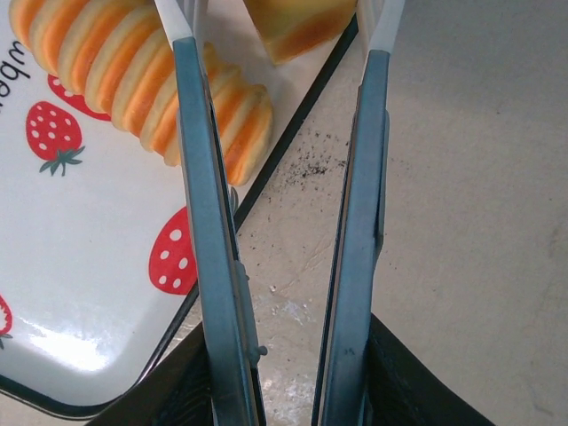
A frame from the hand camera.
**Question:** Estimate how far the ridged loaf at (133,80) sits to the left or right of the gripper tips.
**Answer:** Left 7.8 centimetres

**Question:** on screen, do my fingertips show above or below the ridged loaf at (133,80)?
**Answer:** Below

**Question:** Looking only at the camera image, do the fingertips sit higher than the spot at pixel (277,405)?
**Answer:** Yes

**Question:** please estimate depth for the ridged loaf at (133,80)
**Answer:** Approx. 17.1 centimetres

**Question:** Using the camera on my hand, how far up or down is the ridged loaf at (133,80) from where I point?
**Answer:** Up 5.1 centimetres

